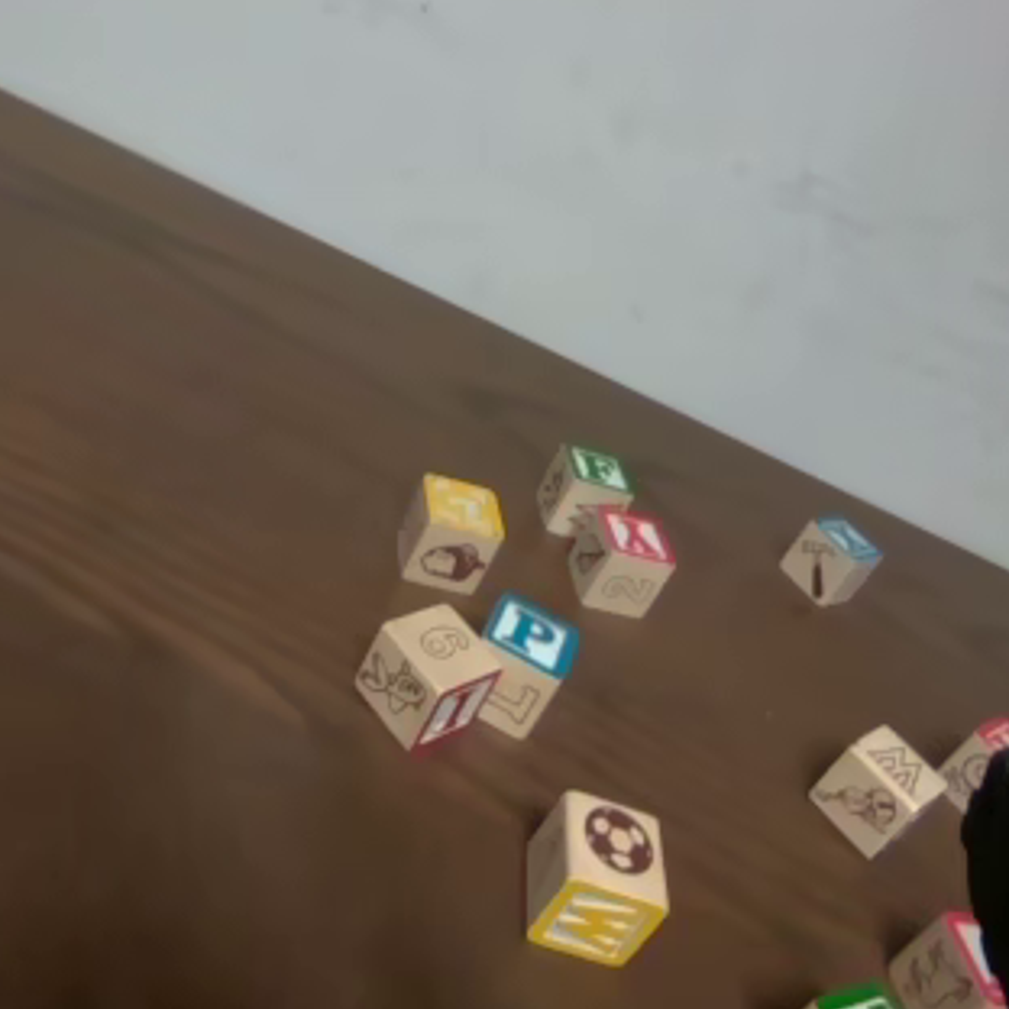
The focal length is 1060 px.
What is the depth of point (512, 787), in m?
0.34
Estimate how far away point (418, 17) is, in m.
0.57
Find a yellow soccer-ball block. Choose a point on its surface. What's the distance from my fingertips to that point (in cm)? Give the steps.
Where the fingertips would meet: at (454, 812), depth ≈ 9.5 cm
Yellow soccer-ball block: at (593, 878), depth ≈ 27.9 cm
Forward = object depth - fingertip depth = 27.9 - 9.5 = 18.4 cm
Right of the fingertips ≈ 3.5 cm
Down from the fingertips ≈ 8.3 cm
Straight-line distance = sqrt(forward^2 + right^2 + down^2) = sqrt(18.4^2 + 3.5^2 + 8.3^2) = 20.5 cm
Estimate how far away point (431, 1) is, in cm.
56.3
